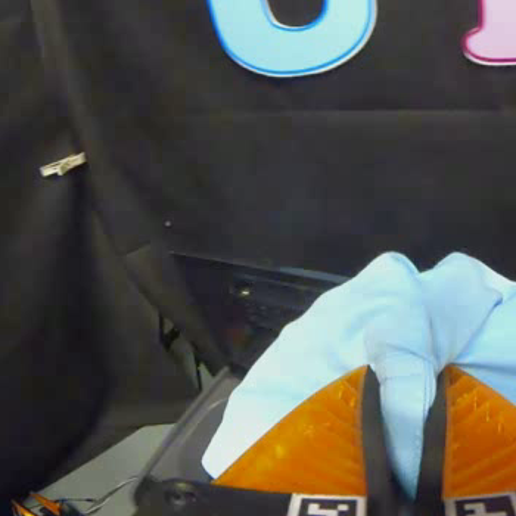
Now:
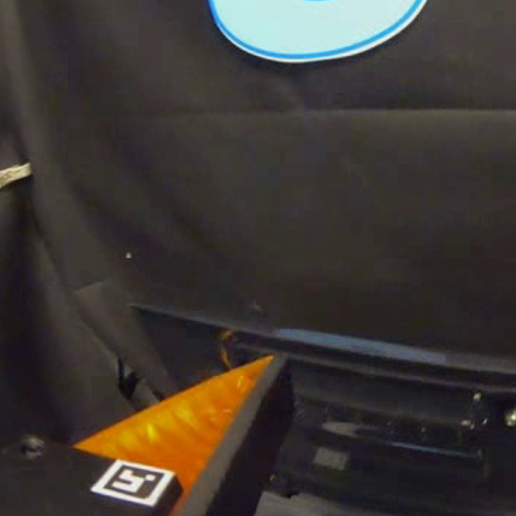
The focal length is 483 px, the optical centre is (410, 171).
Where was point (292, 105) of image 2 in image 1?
[284, 106]
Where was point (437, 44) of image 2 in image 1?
[382, 62]
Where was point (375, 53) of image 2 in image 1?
[339, 70]
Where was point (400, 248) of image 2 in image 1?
[368, 213]
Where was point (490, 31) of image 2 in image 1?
[419, 53]
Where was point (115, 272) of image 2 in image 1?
[158, 237]
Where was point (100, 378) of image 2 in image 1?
[144, 329]
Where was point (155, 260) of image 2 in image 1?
[190, 225]
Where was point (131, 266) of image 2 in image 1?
[171, 231]
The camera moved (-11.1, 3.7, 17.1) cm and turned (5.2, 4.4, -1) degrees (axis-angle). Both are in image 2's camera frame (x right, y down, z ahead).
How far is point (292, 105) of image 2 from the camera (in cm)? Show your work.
Match in image 1: (284, 106)
Lens distortion: too large to triangulate
Depth by eye ≈ 53.0 cm
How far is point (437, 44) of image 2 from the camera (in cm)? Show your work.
Match in image 1: (382, 62)
Lens distortion: too large to triangulate
Depth by eye ≈ 46.8 cm
